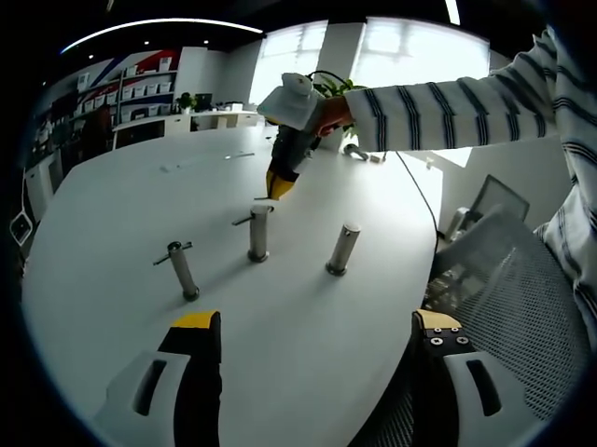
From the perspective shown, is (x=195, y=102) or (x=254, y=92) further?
(x=254, y=92)

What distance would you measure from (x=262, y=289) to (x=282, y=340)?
2.41 inches

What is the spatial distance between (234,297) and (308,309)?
0.247 feet

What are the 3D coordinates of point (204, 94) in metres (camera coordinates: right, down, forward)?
(-2.003, -2.480, 2.651)

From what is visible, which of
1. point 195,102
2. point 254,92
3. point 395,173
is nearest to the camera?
point 395,173

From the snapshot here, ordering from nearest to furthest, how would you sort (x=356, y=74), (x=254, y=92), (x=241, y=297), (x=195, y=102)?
(x=241, y=297)
(x=356, y=74)
(x=195, y=102)
(x=254, y=92)

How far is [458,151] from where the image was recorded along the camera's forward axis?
66.85 inches

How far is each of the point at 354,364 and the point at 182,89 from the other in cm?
564.7

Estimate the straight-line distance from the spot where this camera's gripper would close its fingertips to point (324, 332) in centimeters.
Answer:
6.7

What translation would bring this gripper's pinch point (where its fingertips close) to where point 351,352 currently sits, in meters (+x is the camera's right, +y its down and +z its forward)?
(0.032, 0.056, 0.039)

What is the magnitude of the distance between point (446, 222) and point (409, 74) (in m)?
1.898

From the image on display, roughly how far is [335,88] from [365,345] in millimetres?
959

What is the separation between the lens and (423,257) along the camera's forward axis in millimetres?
303

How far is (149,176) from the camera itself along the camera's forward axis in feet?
1.152

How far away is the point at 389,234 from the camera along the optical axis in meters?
0.343

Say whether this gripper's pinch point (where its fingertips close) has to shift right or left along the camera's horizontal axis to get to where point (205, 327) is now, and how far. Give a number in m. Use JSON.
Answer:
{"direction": "left", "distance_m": 0.059}

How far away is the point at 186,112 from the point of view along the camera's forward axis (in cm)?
225.3

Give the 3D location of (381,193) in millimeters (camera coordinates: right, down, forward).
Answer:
(191, -96, 518)

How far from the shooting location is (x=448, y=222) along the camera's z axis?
79.40 inches

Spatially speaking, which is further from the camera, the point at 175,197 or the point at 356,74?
the point at 356,74

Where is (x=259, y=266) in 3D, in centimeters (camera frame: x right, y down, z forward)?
(-6.1, 4.5, 22.1)

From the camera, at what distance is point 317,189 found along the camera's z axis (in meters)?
0.442

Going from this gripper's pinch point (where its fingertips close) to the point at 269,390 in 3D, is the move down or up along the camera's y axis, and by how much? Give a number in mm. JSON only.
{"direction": "down", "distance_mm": 68}

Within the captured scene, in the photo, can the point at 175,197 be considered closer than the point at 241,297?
No

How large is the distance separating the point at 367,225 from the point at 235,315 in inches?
10.59

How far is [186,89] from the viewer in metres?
3.250

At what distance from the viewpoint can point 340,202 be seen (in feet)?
1.336
